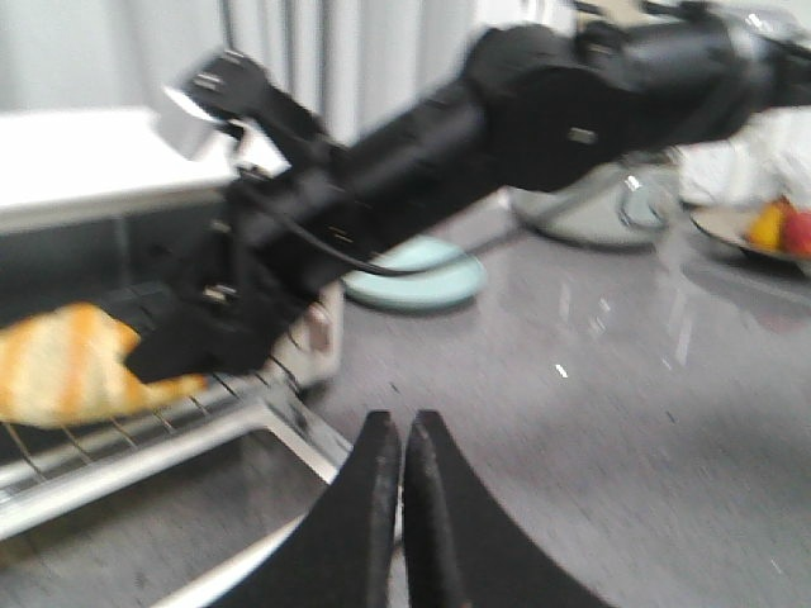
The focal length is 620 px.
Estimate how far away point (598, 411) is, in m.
0.547
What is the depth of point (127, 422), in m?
0.401
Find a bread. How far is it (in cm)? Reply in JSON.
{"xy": [66, 376], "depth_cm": 34.6}
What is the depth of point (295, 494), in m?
0.395
